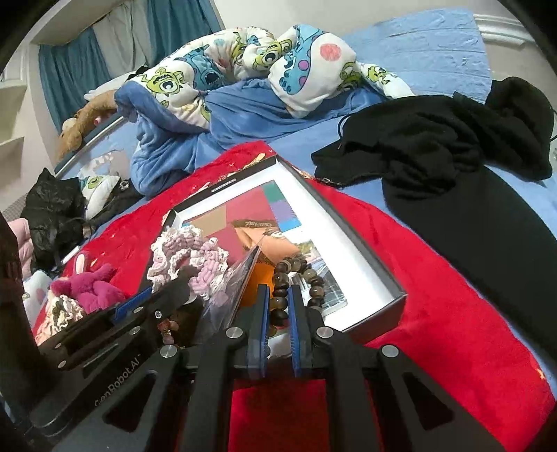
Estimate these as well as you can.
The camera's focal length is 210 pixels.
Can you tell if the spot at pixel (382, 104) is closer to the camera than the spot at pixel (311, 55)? yes
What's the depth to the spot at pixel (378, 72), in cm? 55.5 centimetres
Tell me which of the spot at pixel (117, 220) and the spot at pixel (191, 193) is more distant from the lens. the spot at pixel (117, 220)
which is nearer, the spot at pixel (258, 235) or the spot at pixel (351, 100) the spot at pixel (258, 235)
